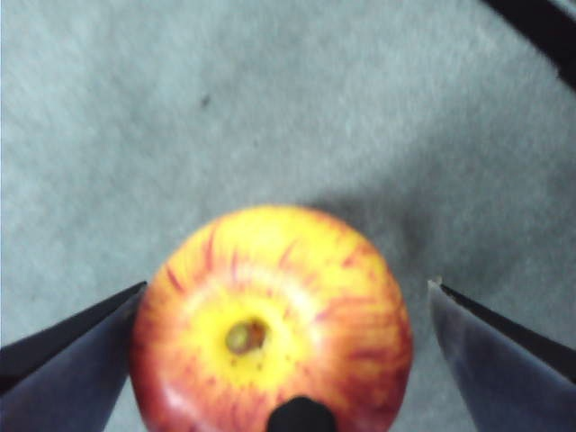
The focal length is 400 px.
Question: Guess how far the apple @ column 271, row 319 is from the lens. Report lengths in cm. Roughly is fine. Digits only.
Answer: 9

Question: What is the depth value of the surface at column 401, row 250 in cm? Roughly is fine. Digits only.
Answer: 15

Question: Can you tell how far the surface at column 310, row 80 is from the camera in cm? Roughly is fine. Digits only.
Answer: 16

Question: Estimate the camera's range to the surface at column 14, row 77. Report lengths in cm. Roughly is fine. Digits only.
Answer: 18

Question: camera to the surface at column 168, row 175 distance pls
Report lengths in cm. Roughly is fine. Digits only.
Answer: 16

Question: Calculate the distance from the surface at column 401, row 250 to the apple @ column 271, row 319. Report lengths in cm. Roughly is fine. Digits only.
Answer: 8

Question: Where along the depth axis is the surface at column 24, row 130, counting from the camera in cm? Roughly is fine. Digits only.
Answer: 17

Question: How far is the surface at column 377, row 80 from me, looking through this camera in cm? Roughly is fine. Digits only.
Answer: 16

